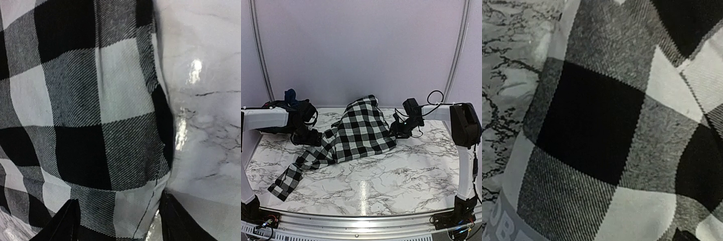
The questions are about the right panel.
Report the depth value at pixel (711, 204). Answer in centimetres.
Pixel (711, 204) sits about 13.5cm away.
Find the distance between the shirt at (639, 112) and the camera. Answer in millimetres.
Looks like 103mm.
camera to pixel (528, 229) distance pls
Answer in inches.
Depth: 4.3in.
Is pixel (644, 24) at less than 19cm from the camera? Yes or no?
Yes.
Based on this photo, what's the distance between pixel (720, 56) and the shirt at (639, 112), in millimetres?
roughly 50mm
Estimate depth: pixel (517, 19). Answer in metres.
About 0.127m from the camera.
